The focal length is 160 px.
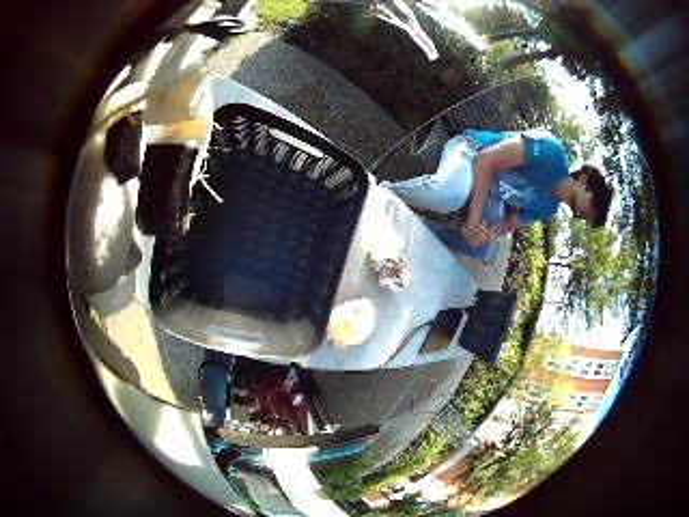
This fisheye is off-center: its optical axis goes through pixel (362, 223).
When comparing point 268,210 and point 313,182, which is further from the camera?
point 313,182

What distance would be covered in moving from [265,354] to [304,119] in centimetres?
107.1

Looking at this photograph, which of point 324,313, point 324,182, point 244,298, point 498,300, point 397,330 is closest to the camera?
point 324,313

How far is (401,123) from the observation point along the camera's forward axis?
114.3 centimetres

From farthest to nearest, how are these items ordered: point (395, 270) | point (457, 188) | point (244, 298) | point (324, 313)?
point (457, 188), point (395, 270), point (244, 298), point (324, 313)

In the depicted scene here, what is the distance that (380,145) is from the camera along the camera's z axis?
3.536ft

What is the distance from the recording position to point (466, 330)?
0.931m

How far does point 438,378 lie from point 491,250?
2677 millimetres

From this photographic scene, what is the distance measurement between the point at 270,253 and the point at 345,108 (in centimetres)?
108.7

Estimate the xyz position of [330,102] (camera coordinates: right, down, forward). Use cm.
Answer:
(-19.2, -88.9, 84.9)

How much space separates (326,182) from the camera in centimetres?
38.4

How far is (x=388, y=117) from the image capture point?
1.103 m

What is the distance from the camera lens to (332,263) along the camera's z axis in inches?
11.47

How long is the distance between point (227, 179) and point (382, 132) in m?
1.150

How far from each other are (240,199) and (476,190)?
792 millimetres

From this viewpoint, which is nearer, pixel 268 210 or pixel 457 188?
pixel 268 210

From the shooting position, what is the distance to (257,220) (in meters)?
0.304

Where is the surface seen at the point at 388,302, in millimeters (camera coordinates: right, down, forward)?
(97, 216, 524)

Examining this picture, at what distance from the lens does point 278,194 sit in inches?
12.78

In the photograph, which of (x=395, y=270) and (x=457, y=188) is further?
(x=457, y=188)

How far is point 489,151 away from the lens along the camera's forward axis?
0.477 m

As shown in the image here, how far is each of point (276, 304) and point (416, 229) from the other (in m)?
0.506

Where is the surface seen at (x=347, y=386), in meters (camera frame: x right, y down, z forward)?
(-0.107, 1.291, 1.094)
